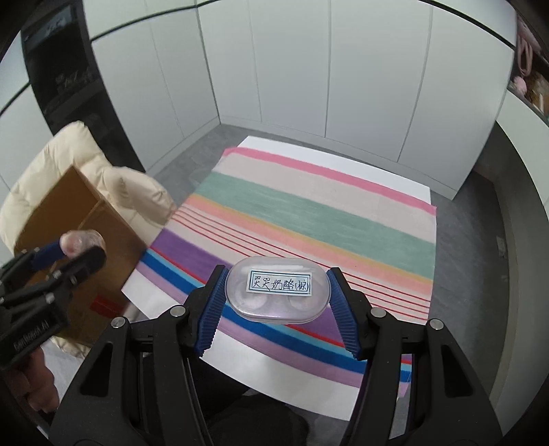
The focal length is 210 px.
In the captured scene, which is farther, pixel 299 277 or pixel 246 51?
pixel 246 51

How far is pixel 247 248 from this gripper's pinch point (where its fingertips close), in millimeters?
254

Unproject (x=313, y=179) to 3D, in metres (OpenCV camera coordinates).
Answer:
(0.088, -0.082, 0.470)

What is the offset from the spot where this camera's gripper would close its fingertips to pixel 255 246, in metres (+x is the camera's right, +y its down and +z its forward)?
(-0.037, 0.019, 0.249)

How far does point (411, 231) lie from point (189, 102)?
1.483 meters

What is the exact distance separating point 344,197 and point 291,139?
40.88 inches

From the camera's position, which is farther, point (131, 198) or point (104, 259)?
point (131, 198)

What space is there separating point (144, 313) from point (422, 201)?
635 millimetres

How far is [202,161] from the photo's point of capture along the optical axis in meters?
1.301

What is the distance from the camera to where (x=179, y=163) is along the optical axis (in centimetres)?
130.8

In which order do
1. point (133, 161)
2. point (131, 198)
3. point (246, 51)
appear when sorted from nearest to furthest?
point (131, 198) → point (246, 51) → point (133, 161)

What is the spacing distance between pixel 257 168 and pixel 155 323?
46.9 centimetres

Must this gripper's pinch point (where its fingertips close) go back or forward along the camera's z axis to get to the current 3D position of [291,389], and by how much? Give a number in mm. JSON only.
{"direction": "forward", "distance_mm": 98}

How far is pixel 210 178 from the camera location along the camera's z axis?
1.632 feet

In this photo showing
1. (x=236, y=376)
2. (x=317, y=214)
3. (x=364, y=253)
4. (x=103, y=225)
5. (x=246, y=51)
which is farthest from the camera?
(x=246, y=51)

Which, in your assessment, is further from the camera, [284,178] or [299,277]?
[284,178]

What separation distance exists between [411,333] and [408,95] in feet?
3.560

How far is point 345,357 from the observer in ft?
0.822

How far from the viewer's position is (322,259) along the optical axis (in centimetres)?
35.3

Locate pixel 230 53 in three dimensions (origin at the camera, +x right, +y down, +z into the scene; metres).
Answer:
(-0.289, -1.042, 1.035)

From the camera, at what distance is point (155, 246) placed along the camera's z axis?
0.388 metres

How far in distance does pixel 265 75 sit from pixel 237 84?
0.814ft

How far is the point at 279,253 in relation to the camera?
1.207ft

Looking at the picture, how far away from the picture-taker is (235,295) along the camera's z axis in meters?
0.108

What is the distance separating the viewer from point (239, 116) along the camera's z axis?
4.743 ft

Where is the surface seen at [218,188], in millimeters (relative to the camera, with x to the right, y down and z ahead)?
(-132, -63, 474)

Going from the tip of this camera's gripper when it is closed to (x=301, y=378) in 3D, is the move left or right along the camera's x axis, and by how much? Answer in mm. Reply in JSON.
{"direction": "right", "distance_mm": 37}
